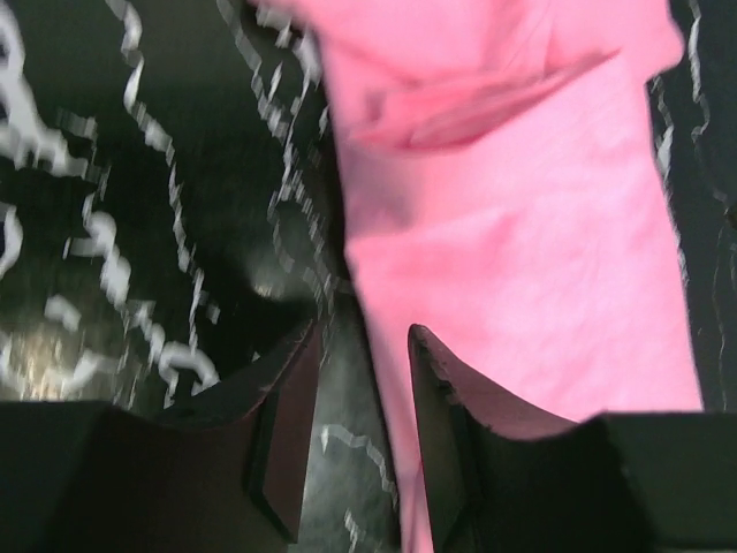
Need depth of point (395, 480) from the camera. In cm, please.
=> 20 cm
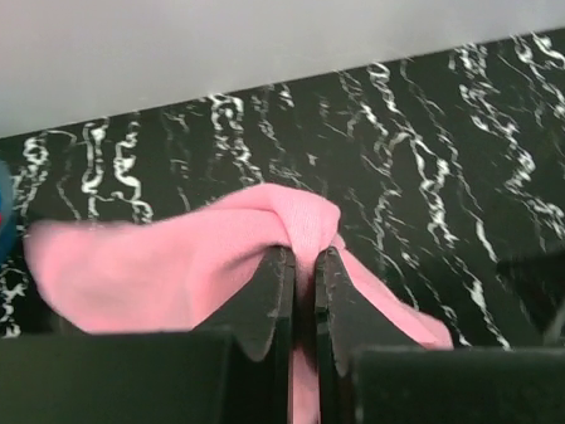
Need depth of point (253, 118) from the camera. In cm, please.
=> 62 cm
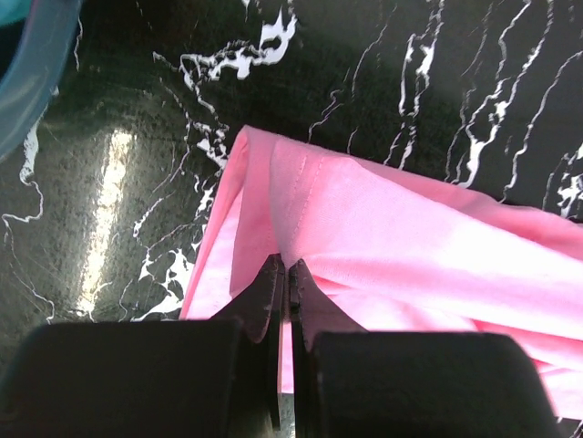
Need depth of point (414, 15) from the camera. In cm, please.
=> 20 cm
